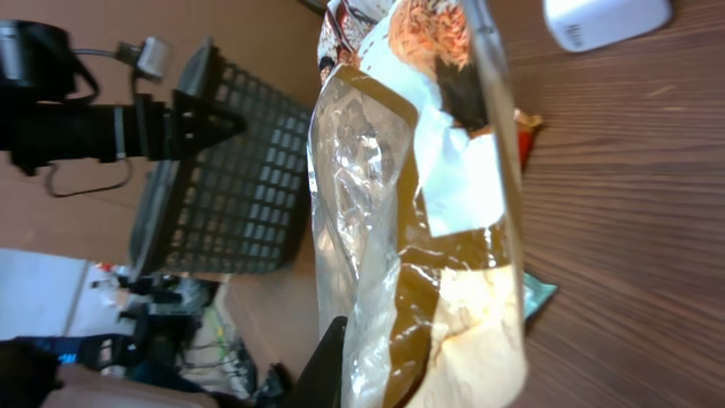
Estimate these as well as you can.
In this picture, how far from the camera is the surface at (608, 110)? 34.9 centimeters
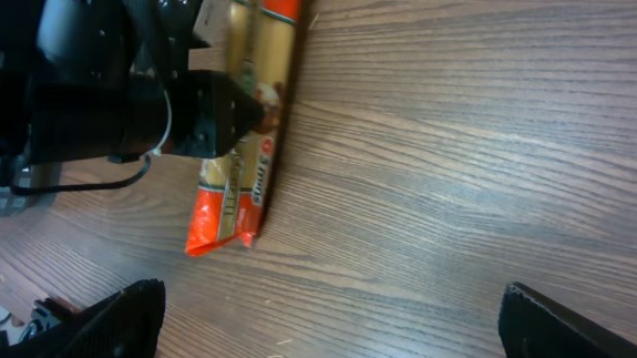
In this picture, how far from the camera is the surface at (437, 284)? 33.3 centimeters
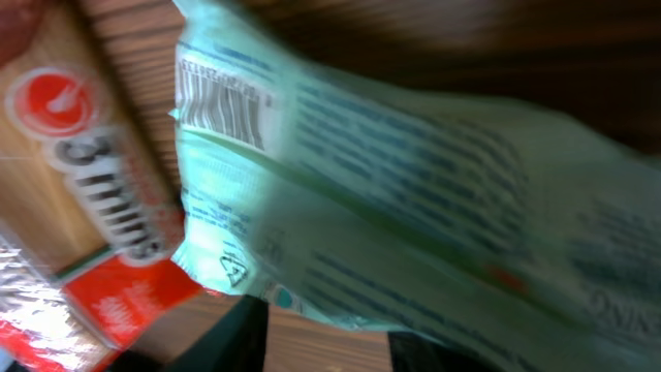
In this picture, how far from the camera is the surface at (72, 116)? 9.4 centimeters
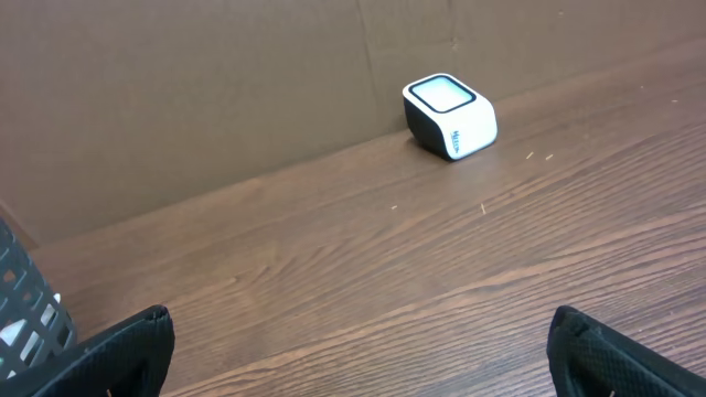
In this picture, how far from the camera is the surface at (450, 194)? 43.4 centimeters
